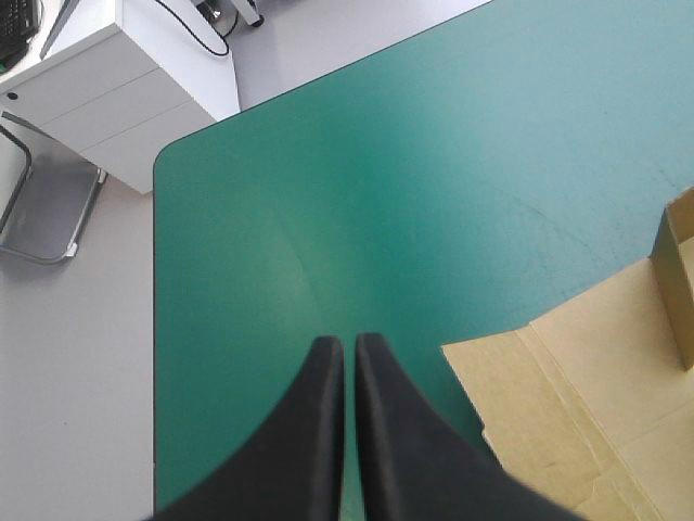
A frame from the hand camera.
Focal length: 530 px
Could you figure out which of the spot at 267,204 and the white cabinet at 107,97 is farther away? The white cabinet at 107,97
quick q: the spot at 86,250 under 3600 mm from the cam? Yep
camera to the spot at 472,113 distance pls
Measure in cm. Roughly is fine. About 53 cm
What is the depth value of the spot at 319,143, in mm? About 587 mm
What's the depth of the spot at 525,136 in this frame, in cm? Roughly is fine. About 50 cm
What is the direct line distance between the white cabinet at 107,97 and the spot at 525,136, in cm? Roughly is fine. About 134 cm
